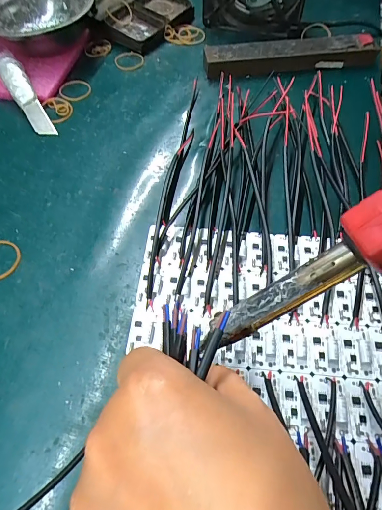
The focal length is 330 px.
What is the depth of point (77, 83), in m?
0.362
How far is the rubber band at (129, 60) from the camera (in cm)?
39.1
